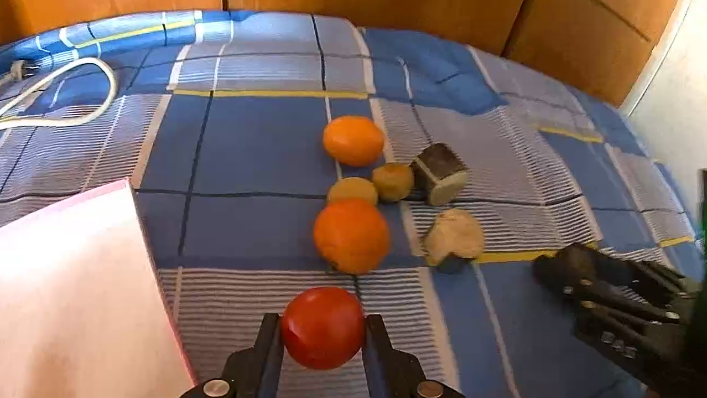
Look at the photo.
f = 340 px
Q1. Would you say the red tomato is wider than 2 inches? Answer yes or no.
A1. No.

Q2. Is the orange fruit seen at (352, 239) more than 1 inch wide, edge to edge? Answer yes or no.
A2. Yes.

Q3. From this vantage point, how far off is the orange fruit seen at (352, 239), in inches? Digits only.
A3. 6.3

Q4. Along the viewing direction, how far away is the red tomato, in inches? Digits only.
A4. 4.2

